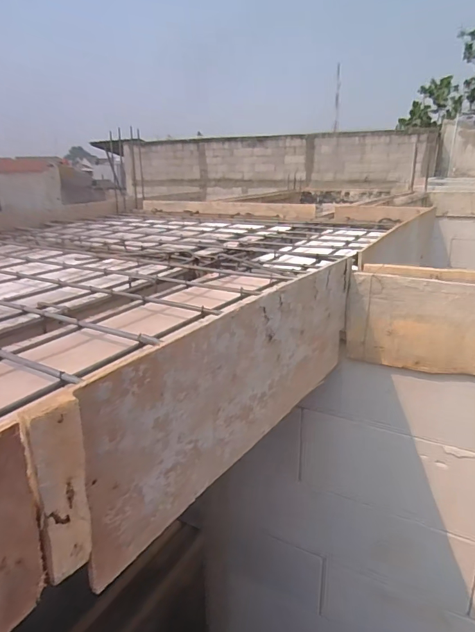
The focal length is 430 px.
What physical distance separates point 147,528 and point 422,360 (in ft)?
1.901

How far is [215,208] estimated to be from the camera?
1859 mm

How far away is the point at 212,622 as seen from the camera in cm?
143.3

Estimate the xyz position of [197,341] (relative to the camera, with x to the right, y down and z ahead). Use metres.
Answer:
(-0.042, 0.027, 0.448)

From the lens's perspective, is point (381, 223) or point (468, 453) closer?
point (468, 453)

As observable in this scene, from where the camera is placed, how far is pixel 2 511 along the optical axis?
0.942ft

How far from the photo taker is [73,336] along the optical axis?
0.613 meters

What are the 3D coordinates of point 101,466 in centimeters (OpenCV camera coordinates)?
(-11.3, 12.5, 35.8)

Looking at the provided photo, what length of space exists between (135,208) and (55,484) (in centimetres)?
184.3

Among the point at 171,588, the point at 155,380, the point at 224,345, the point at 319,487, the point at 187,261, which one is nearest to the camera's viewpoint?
the point at 155,380

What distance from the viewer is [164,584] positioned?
1.689m

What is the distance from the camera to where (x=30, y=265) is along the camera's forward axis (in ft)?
3.524

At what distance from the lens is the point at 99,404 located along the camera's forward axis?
344 mm

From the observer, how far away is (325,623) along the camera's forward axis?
1.214m

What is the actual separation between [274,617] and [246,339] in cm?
117.8

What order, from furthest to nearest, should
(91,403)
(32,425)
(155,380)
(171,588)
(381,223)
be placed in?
(171,588)
(381,223)
(155,380)
(91,403)
(32,425)

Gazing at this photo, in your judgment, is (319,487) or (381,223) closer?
(319,487)

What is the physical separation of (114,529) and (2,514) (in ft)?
0.406

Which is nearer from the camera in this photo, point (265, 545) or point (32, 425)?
point (32, 425)

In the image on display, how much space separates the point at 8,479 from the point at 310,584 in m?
1.190

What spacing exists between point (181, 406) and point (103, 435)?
0.341 ft

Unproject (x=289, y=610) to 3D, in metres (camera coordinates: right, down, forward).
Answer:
(0.154, 0.871, 1.277)

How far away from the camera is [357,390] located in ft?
2.921
